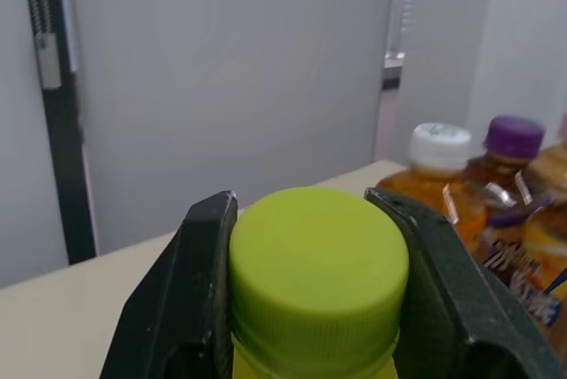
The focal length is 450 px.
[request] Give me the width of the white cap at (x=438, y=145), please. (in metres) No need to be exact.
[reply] 0.03 m
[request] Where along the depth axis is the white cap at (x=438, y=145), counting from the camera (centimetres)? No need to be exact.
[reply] 21 cm
